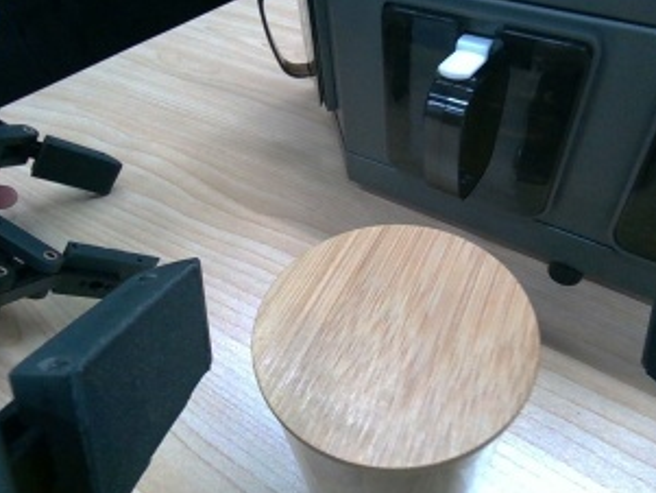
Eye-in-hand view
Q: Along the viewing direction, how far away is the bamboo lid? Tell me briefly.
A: The bamboo lid appears at a camera distance of 10.3 cm.
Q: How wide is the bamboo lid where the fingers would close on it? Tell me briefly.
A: The breadth of the bamboo lid is about 6.1 cm.
